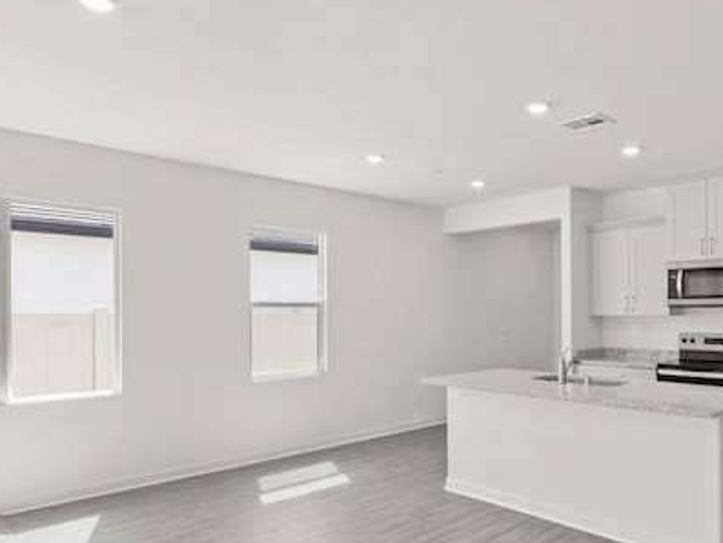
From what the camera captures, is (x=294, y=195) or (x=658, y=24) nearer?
(x=658, y=24)

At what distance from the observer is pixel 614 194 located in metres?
6.00

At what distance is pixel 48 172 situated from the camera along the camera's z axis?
4.54 metres

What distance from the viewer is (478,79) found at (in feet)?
10.3

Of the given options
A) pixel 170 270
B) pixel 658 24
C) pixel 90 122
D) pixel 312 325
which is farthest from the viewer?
pixel 312 325

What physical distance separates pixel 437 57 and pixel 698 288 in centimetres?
370

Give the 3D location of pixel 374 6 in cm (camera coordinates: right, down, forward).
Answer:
(7, -112, 246)

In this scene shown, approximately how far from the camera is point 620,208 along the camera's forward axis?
5954mm

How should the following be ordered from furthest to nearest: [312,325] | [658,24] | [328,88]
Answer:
[312,325] → [328,88] → [658,24]

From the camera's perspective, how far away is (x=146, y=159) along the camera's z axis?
498 centimetres

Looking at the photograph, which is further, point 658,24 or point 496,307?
point 496,307

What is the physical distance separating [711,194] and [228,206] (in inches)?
177

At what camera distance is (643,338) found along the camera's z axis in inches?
225

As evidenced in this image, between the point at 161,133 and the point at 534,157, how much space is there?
2950mm

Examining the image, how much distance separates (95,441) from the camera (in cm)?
457

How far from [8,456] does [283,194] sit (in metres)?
3.13

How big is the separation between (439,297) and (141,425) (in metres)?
3.73

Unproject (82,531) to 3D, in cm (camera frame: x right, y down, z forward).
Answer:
(-180, 171, 378)

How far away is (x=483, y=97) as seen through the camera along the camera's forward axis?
3415 mm

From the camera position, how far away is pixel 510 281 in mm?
7801

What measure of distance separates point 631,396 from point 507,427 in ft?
3.44

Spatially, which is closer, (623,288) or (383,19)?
(383,19)

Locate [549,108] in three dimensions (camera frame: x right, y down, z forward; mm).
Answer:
(1225, -1050, 3552)
